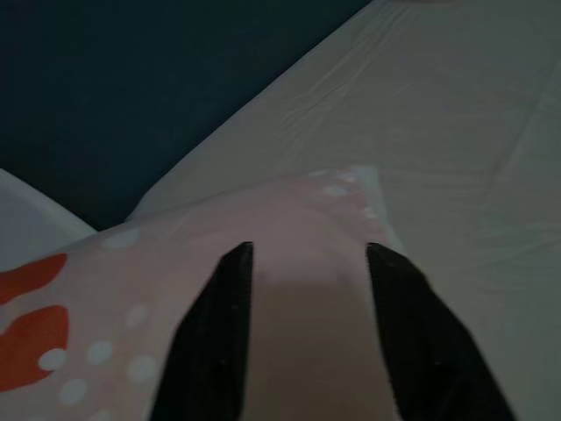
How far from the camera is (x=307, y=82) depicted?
1.979ft

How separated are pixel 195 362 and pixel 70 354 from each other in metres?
0.13

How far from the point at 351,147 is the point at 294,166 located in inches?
3.04

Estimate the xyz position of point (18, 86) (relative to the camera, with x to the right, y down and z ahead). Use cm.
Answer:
(-27.3, -12.5, 36.8)

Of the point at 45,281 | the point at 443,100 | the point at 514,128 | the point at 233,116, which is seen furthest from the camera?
the point at 233,116

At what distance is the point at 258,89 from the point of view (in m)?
0.62

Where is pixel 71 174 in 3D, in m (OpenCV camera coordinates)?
(-0.259, -0.040, 0.437)

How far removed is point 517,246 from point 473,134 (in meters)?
0.17

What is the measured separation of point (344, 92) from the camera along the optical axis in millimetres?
554

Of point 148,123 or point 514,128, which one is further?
point 148,123

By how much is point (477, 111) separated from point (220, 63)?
0.36 metres

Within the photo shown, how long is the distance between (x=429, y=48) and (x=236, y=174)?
390mm

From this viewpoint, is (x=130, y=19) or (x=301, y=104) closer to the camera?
(x=130, y=19)

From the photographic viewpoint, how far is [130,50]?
1.423 ft

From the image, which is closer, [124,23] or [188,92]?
[124,23]

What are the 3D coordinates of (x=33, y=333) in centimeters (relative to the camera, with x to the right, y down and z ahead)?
(-11.6, 6.0, 16.6)

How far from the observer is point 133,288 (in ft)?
0.59

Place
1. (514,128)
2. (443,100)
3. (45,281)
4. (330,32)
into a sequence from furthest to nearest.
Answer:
(330,32), (443,100), (514,128), (45,281)

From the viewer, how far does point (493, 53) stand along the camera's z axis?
0.53 meters

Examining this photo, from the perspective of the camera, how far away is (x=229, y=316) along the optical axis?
0.08m

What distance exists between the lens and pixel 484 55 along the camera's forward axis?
1.735 feet

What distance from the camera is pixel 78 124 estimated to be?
42.2 cm

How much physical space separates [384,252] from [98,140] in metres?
0.44
